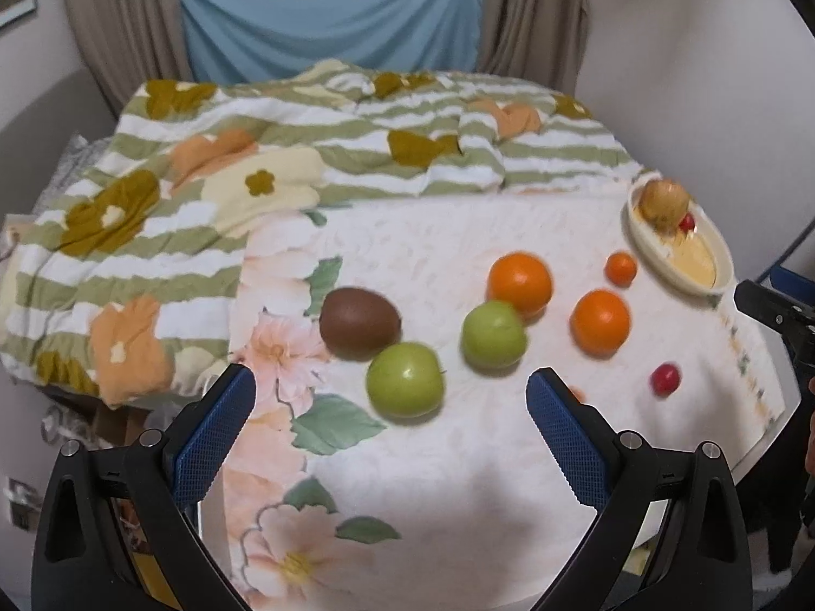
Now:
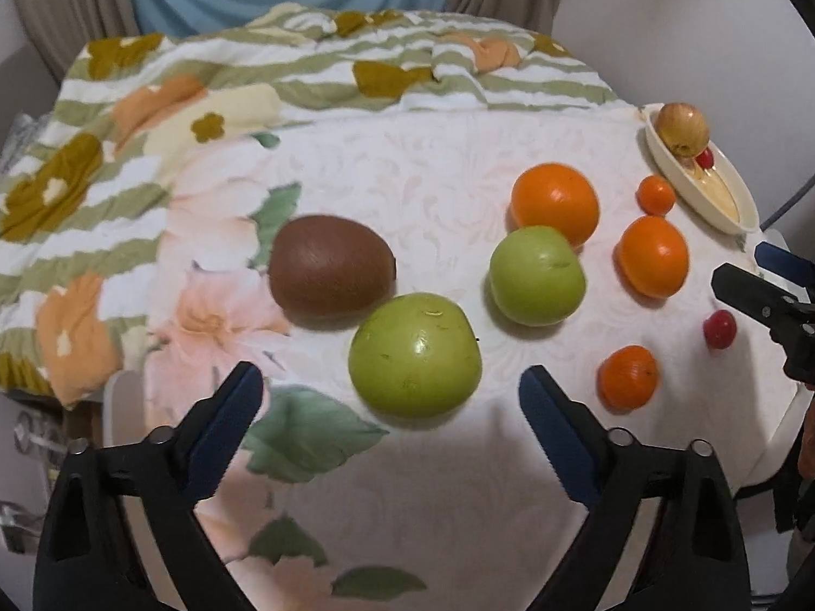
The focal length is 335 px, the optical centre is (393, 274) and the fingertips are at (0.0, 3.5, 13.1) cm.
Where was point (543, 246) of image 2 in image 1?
[497, 316]
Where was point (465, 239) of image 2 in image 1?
[453, 305]
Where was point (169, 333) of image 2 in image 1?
[244, 354]
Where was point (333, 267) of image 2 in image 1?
[360, 323]
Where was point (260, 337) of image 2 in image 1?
[310, 362]
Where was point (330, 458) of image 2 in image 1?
[347, 441]
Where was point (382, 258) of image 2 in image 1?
[392, 318]
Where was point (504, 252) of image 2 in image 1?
[470, 319]
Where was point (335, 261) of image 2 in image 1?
[362, 319]
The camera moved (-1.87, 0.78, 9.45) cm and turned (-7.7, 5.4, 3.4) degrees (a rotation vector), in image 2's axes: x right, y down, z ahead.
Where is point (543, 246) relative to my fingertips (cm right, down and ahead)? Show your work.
Match in image 1: (497, 316)
Lens distortion: too large to triangulate
Estimated depth: about 14.5 cm
Right of the camera: about 7.0 cm
Down from the camera: about -1.3 cm
Offset = (right, down, depth) - fingertips = (7.0, -1.3, 14.5) - (0.0, 3.5, 13.1) = (7.0, -4.8, 1.4) cm
If I closed now, would that point be between the fingertips? no
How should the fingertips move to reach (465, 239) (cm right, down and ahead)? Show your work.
Match in image 1: (453, 305)
Lens distortion: small
With the camera's turn undone = (453, 305) rotated by (7.7, -5.4, -3.4) degrees = (421, 257)
Shift in x = 421 - 465 = -44 px
Pixels from centre = 421 - 393 = 28 px
Depth = (focal length * move right - pixels from centre * move ahead) / shift = (335 * (-1.87) - 28 * 9.45) / (-44) = (-626.45 - 264.6) / (-44) = -891.05 / (-44) = 20.3 cm
Right of the camera = (x - centre x) * depth / focal length = (465 - 393) * 20.3 / 335 = 4.4 cm
Down from the camera = (y - centre y) * depth / focal length = (239 - 274) * 20.3 / 335 = -2.1 cm
Offset = (right, down, depth) - fingertips = (4.4, -2.1, 20.3) - (0.0, 3.5, 13.1) = (4.4, -5.6, 7.2) cm
If I closed now, would that point be between the fingertips? no
